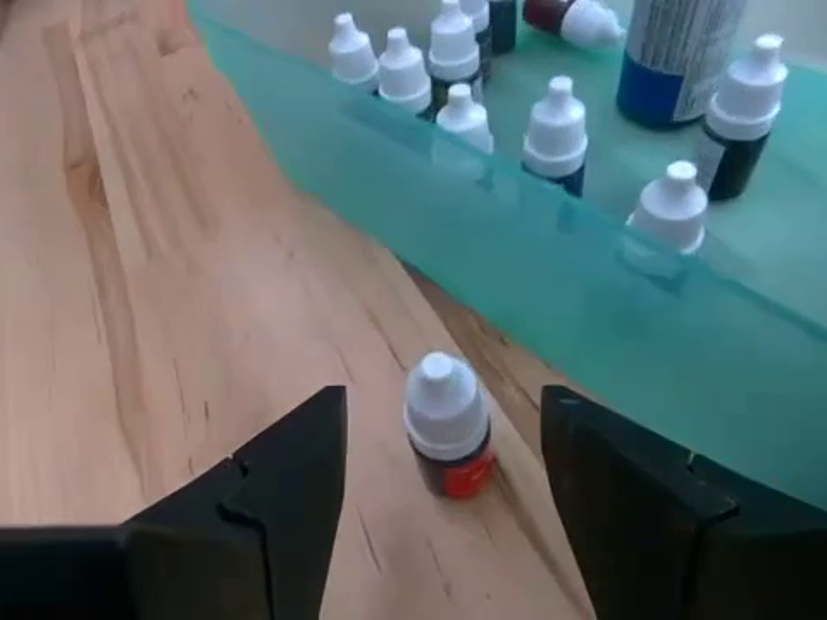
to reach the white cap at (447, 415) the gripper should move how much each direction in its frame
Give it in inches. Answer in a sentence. You'd move 0.0 inches left, 0.1 inches down and 0.1 inches forward.
